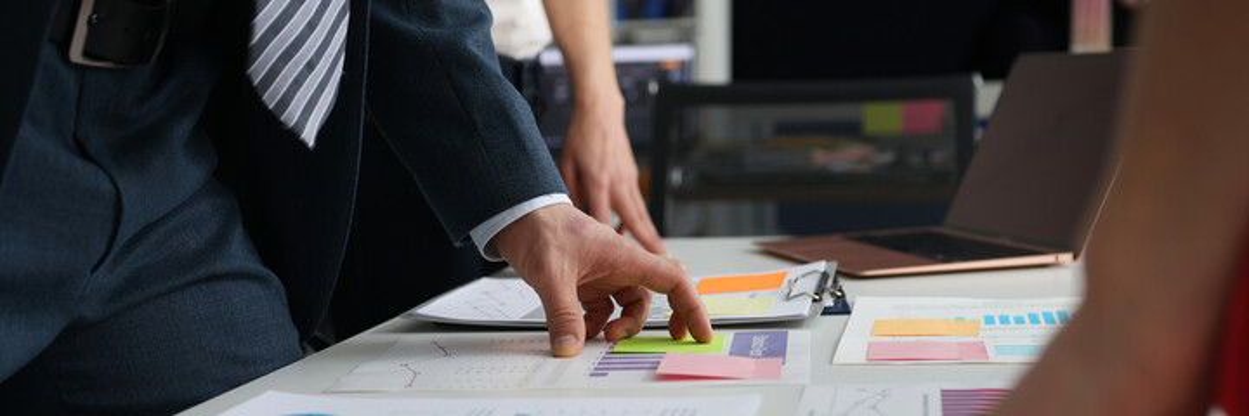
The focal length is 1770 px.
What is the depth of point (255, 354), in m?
1.17
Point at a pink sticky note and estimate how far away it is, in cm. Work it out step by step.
Pixel: (719, 366)
Edge pixels: (660, 364), (783, 366)
Span in pixels = sqrt((783 - 660)**2 + (366 - 364)**2) = 123 px
Actual span ~ 7.0 cm
Distance from the camera = focal length * actual span / span in pixels = 1770 * 7.0 / 123 = 100.7 cm
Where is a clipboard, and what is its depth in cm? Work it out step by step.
Pixel: (713, 293)
Edge pixels: (405, 314), (842, 293)
Span in pixels = sqrt((842 - 405)**2 + (314 - 293)**2) = 438 px
Actual span ~ 30.3 cm
Distance from the camera = focal length * actual span / span in pixels = 1770 * 30.3 / 438 = 122.4 cm
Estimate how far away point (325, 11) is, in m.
1.14
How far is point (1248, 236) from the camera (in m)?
0.64
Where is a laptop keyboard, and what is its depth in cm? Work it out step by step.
Pixel: (942, 247)
Edge pixels: (849, 238), (1039, 253)
Span in pixels = sqrt((1039 - 849)**2 + (253 - 238)**2) = 191 px
Actual span ~ 15.9 cm
Distance from the camera = focal length * actual span / span in pixels = 1770 * 15.9 / 191 = 147.3 cm
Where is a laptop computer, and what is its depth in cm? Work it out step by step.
Pixel: (1007, 181)
Edge pixels: (854, 274), (1124, 63)
Span in pixels = sqrt((1124 - 854)**2 + (274 - 63)**2) = 343 px
Actual span ~ 29.2 cm
Distance from the camera = focal length * actual span / span in pixels = 1770 * 29.2 / 343 = 150.7 cm
